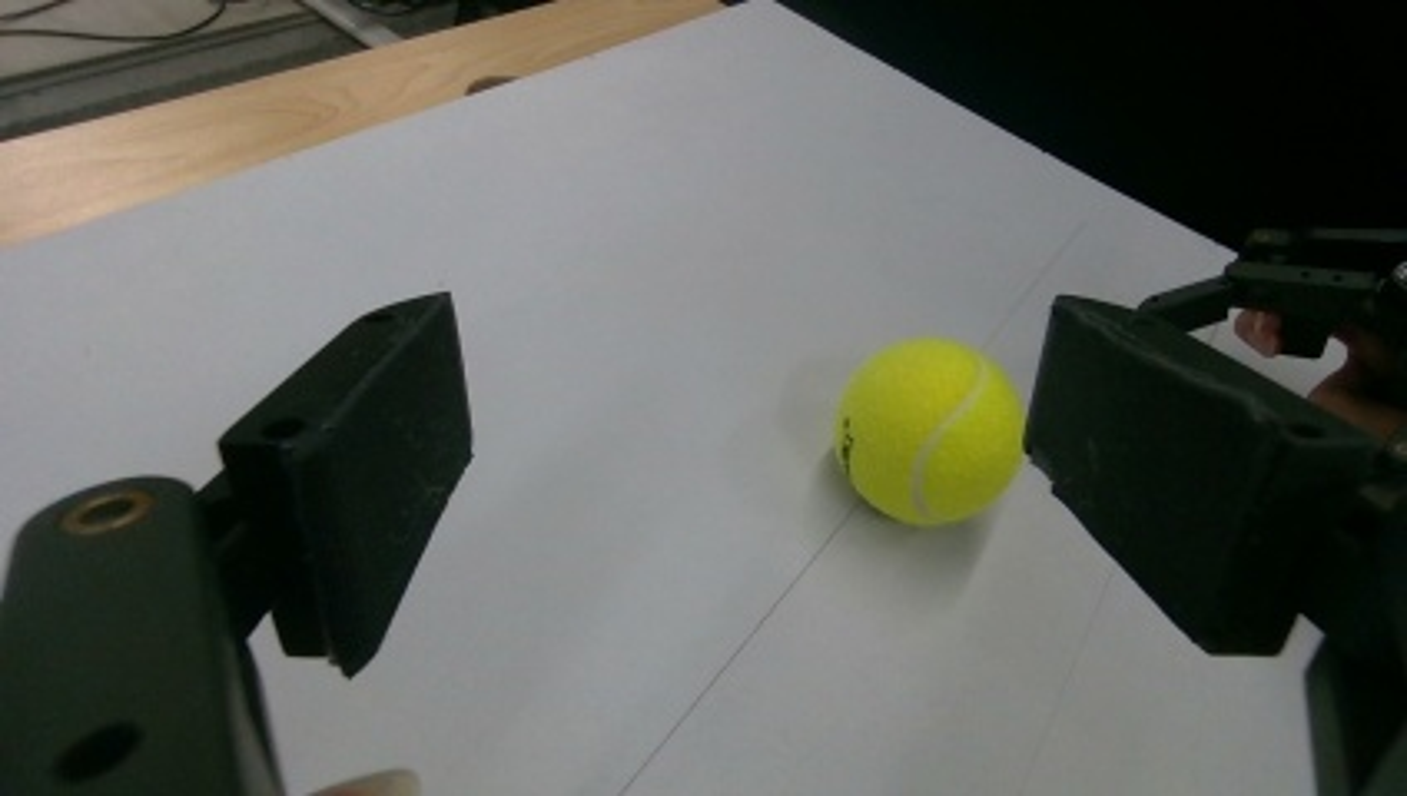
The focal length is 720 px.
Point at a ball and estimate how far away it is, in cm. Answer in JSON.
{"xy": [927, 432], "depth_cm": 23.3}
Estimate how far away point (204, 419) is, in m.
0.243
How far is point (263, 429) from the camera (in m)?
0.068
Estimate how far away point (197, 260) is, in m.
0.288
